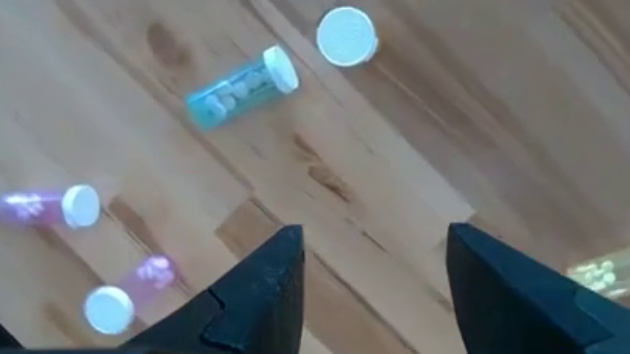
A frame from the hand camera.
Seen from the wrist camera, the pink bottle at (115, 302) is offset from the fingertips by 5.3 inches to the left.
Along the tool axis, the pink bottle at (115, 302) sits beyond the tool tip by 5.4 inches.
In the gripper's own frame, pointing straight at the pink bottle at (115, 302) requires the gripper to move down.
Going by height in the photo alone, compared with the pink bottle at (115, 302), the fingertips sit higher.
